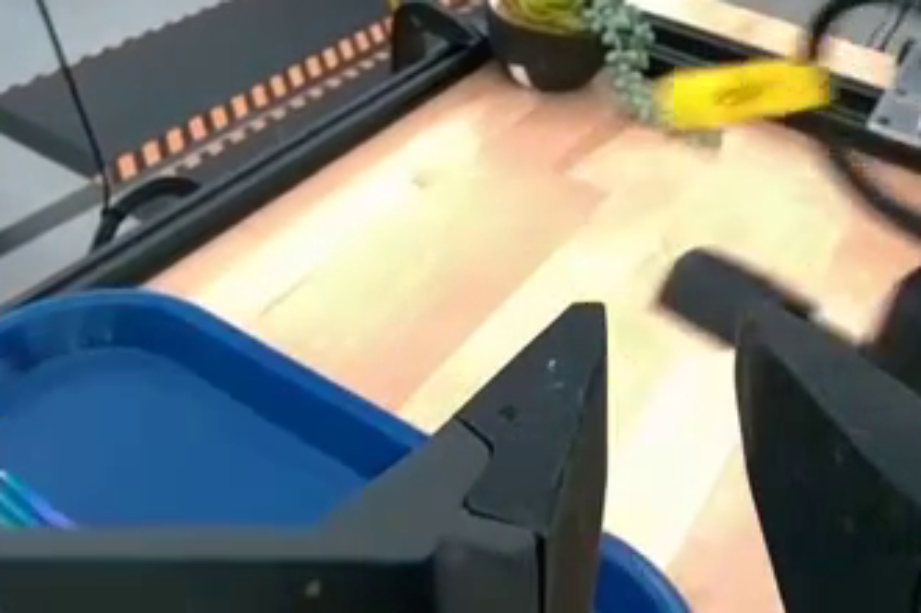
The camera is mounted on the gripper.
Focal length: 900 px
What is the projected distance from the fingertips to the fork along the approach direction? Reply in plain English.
The remaining forward travel before the fingers are even with the fork is 18.4 centimeters.
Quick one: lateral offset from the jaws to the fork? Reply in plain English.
The TCP must translate sideways to align with the fork, by 23.8 centimeters left.
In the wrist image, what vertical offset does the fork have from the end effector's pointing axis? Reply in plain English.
According to the wrist camera, the fork sits relative to the claw's center line at 17.4 centimeters down.
